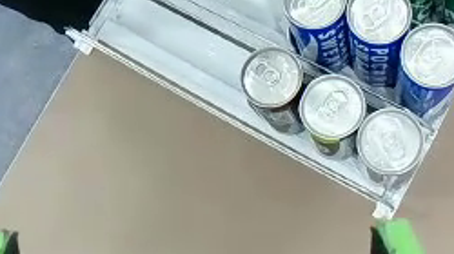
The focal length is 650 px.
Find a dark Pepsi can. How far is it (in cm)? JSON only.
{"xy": [378, 9], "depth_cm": 49.8}
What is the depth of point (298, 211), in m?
0.599
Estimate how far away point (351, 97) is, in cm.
49.8
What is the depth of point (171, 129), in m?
0.657
